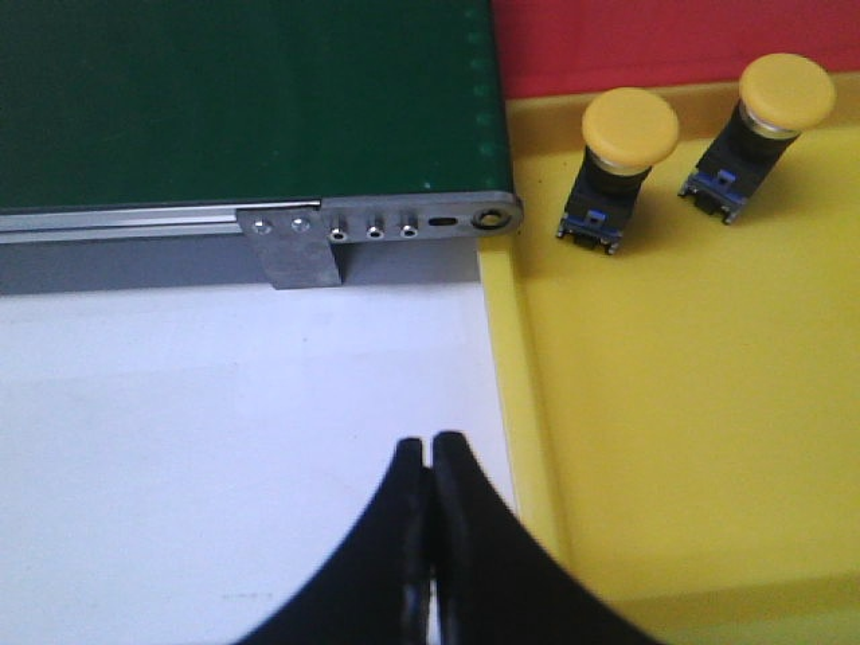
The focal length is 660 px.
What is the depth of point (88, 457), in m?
0.29
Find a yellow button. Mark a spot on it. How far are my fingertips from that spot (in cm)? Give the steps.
Where the fingertips would meet: at (442, 488), depth ~ 11.7 cm
Yellow button: at (786, 90), depth ~ 27.0 cm
Ahead = object depth - fingertip depth = 27.0 - 11.7 = 15.3 cm
Right of the fingertips ~ 14.3 cm
Down from the fingertips ~ -11.9 cm
Distance = sqrt(ahead**2 + right**2 + down**2) = sqrt(15.3**2 + 14.3**2 + (-11.9)**2) = 24.1 cm
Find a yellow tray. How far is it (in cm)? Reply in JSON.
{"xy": [679, 372], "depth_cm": 30.1}
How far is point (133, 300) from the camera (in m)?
0.32
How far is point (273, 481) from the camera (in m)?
0.28
